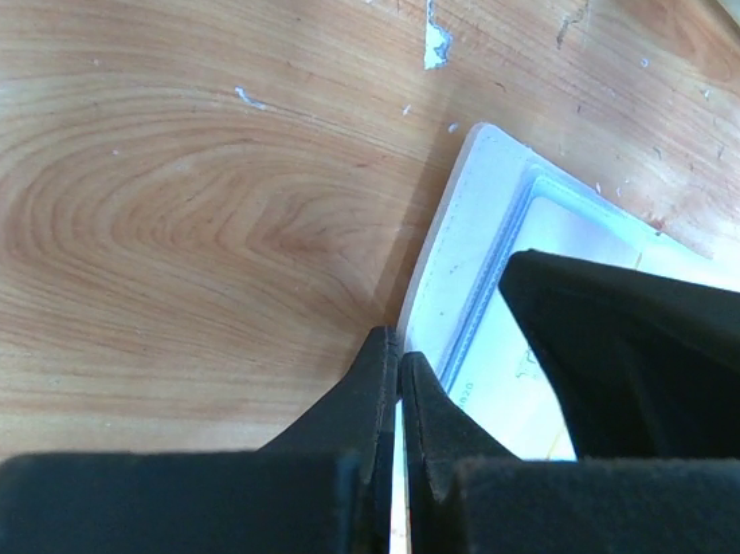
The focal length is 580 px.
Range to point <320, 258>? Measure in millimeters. approximately 138 millimeters
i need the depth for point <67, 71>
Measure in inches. approximately 4.0 inches
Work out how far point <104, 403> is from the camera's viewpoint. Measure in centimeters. approximately 12.3 centimeters
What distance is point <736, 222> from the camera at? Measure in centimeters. approximately 23.7 centimeters
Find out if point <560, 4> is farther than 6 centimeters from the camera yes
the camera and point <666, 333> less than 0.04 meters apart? no
